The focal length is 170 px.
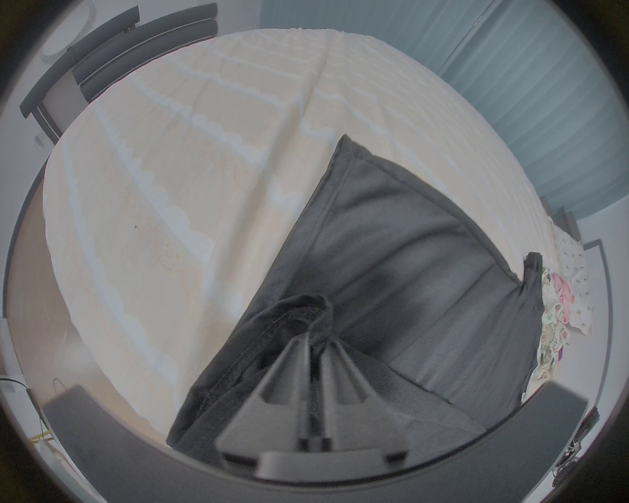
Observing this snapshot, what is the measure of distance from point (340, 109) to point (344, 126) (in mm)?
35

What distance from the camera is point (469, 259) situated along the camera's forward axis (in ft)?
0.477

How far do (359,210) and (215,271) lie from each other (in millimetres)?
109

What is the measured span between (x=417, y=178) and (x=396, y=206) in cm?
4.8

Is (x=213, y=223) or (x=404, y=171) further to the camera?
(x=404, y=171)

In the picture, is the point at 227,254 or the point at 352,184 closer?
the point at 227,254

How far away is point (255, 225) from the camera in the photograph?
110 mm

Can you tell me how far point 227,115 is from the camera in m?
0.132

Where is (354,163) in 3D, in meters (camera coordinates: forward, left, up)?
(0.130, -0.034, 0.073)

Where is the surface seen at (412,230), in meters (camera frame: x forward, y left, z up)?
(0.130, -0.083, 0.017)

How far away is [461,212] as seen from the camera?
151 mm

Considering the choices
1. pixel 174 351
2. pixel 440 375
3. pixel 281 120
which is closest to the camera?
pixel 174 351

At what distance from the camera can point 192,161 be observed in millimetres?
111

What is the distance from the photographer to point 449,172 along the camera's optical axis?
7.28 inches

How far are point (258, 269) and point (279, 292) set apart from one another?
2.1 cm

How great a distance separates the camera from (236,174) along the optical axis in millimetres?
117

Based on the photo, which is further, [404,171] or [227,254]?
[404,171]

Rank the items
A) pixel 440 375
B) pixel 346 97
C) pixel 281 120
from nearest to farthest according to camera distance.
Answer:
pixel 440 375
pixel 281 120
pixel 346 97

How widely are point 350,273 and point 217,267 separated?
0.086 metres

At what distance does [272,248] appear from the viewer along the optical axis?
10.9cm

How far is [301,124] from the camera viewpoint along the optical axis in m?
0.145

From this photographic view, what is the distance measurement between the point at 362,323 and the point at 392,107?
0.297 meters

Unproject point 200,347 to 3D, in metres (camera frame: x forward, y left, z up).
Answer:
(0.084, 0.070, -0.059)
